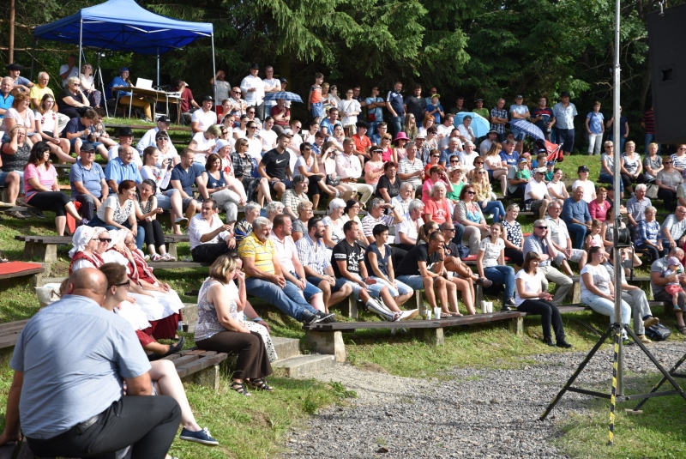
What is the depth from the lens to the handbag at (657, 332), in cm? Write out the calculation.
Edge pixels: (645, 332), (671, 332)
Physical span across the line of sight: about 35.2 cm
Apparent span = 671 - 645 = 26 px
Focal length: about 830 px
Depth = focal length * physical span / apparent span = 830 * 35.2 / 26 = 1123.7 cm
